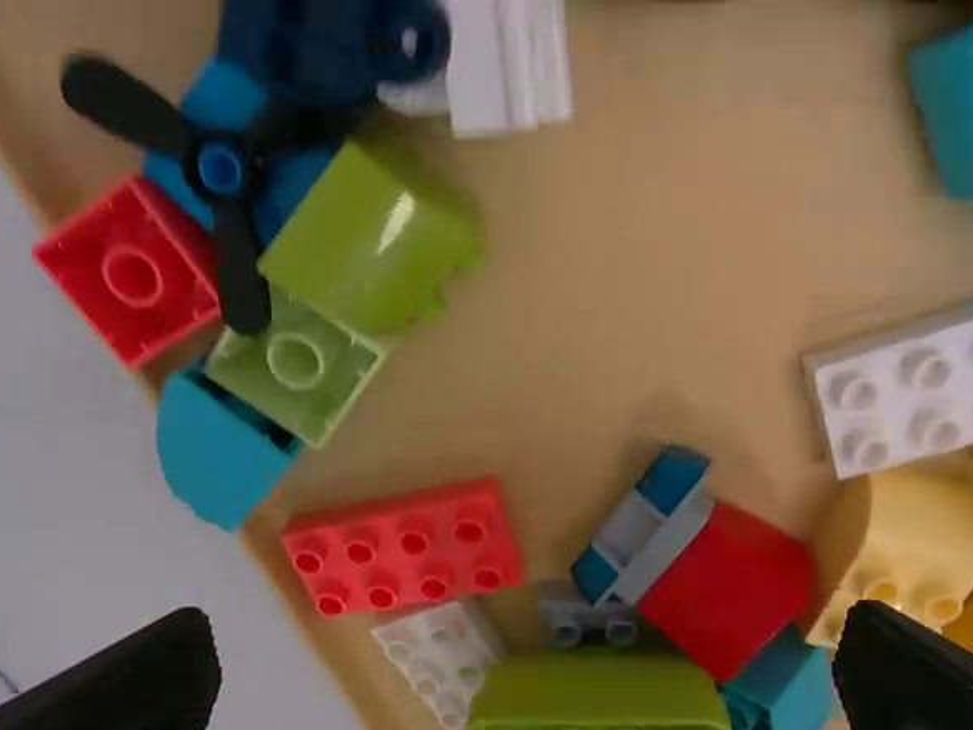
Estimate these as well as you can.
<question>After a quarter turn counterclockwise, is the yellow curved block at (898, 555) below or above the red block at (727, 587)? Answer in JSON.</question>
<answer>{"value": "above"}</answer>
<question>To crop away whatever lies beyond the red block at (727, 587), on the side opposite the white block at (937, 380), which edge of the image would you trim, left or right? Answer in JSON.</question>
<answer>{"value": "left"}</answer>
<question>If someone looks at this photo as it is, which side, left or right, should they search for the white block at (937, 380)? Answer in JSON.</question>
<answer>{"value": "right"}</answer>
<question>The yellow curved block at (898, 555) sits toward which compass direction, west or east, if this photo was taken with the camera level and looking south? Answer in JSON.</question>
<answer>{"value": "west"}</answer>
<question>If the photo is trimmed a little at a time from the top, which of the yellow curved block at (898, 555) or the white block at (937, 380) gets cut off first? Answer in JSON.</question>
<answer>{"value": "the white block"}</answer>
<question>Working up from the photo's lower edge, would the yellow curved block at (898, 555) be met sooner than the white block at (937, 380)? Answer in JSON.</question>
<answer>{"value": "yes"}</answer>
